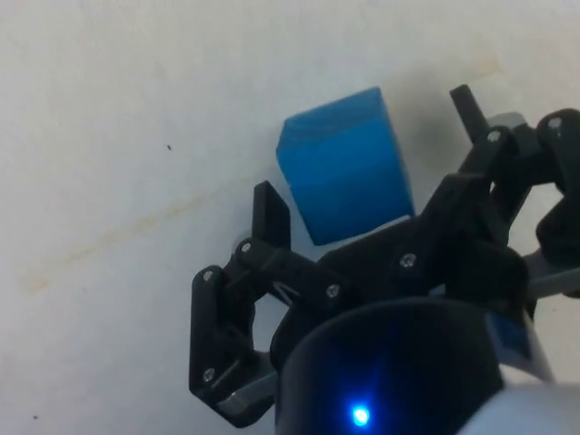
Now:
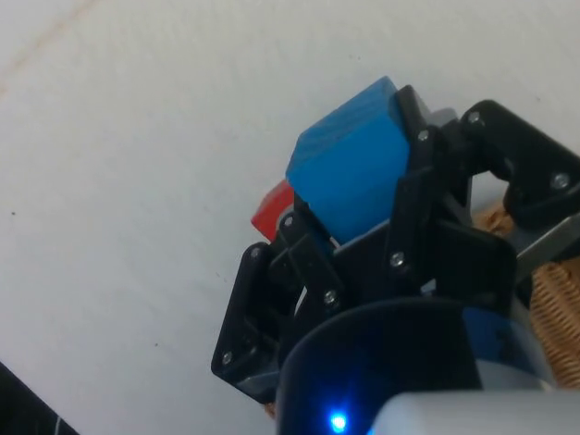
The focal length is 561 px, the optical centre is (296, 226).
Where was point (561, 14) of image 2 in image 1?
out of view
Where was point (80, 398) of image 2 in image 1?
out of view
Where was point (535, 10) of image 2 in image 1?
out of view
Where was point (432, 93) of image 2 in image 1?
out of view
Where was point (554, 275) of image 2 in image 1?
out of view
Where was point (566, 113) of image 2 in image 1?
out of view
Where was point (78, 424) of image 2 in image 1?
out of view
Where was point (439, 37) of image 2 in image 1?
out of view
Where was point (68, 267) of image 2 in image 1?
out of view
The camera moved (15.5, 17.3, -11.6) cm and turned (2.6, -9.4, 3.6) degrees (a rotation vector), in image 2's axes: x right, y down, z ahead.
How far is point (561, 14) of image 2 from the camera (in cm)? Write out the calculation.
In image 1: out of view, so can't triangulate
Depth by eye ≈ 37.6 cm
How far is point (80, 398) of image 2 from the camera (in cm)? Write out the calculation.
In image 1: out of view, so can't triangulate
Depth by eye ≈ 62.6 cm
